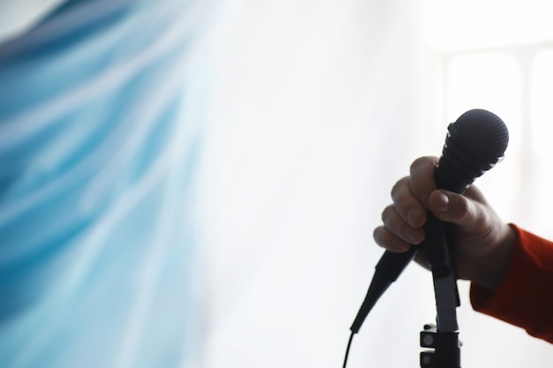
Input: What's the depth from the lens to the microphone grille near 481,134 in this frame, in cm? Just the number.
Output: 82.2
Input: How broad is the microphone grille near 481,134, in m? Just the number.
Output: 0.050
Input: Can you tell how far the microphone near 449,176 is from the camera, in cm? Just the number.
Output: 85.0
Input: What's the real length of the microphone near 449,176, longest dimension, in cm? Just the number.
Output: 22.9
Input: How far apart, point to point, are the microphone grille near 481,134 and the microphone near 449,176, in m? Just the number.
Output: 0.051
